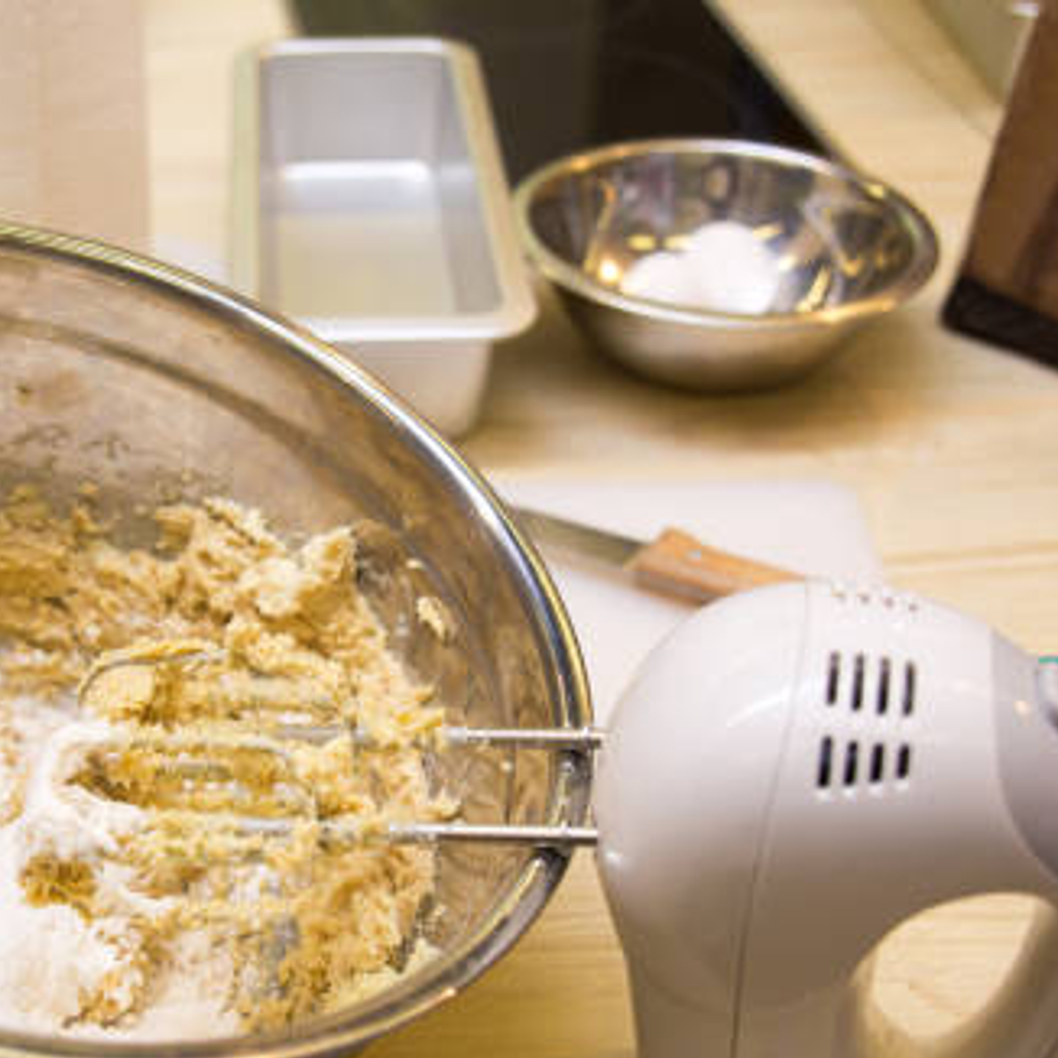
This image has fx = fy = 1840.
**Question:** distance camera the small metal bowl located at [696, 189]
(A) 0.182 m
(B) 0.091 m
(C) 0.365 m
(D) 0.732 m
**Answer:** (D)

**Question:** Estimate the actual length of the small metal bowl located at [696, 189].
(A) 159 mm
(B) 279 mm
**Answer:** (A)

